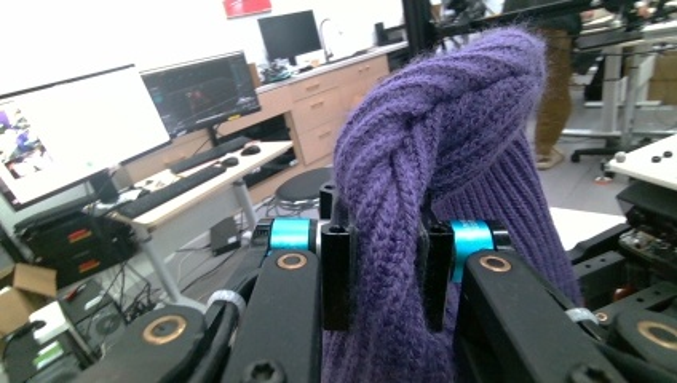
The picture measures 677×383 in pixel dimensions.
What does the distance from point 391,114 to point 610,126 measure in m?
3.014

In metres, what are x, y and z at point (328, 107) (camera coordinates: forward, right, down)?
(3.151, -0.097, -0.757)

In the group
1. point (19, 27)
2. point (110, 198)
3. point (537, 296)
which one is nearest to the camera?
point (537, 296)

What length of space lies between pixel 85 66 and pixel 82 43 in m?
0.143

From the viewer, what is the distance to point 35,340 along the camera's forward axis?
120.0 cm

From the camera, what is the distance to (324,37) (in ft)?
11.390

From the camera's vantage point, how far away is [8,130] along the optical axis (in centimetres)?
116.9

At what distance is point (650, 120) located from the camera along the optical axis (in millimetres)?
2470

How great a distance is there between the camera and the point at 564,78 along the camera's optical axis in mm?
1927

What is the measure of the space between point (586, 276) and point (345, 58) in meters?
3.511

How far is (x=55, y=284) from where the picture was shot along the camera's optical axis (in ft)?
6.761

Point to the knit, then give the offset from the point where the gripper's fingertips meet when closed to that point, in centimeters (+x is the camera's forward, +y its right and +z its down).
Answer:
[407, 240], offset (-3.4, 0.6, 0.4)

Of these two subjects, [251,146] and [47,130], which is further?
[251,146]

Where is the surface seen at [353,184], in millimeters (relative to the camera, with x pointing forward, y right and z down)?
(88, 4, -2)

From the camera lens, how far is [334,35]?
3.548m

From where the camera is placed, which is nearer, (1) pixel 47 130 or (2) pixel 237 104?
(1) pixel 47 130

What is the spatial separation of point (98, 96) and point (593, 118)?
326.9cm

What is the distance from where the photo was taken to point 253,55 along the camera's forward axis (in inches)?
125.76
